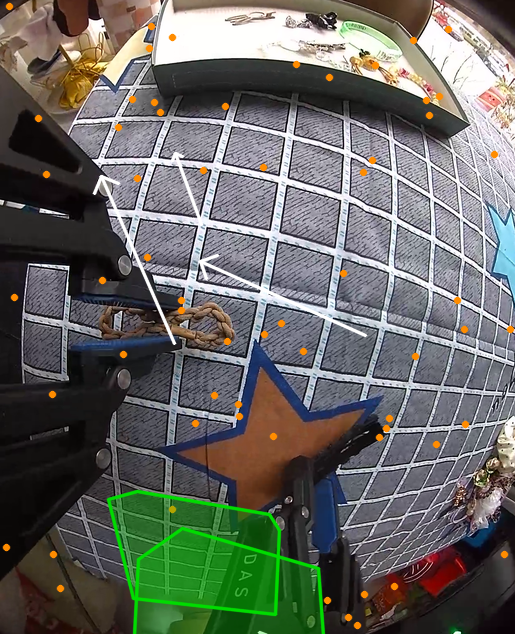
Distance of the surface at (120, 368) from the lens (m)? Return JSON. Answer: {"result_m": 0.074}
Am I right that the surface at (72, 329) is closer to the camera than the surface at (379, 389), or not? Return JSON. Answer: {"result": true}
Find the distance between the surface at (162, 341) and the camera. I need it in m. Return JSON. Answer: {"result_m": 0.102}
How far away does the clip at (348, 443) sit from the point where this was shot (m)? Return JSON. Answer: {"result_m": 0.161}
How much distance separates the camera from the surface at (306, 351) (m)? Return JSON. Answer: {"result_m": 0.158}
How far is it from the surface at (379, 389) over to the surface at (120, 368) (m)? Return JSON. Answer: {"result_m": 0.168}
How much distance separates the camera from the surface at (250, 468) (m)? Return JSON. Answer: {"result_m": 0.160}
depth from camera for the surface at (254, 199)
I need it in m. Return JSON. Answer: {"result_m": 0.147}
